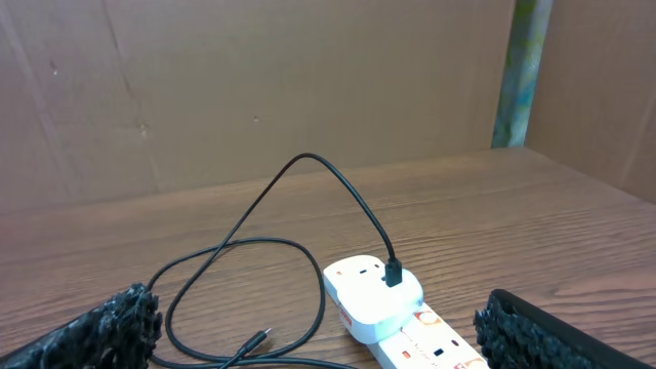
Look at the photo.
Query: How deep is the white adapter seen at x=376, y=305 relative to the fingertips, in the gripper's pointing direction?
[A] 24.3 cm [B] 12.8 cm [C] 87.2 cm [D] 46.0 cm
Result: [B] 12.8 cm
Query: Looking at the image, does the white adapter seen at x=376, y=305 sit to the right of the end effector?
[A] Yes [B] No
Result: [A] Yes
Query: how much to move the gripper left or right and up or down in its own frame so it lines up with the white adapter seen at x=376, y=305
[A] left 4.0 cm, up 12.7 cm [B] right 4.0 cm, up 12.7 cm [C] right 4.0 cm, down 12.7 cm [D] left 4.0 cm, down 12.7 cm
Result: [C] right 4.0 cm, down 12.7 cm
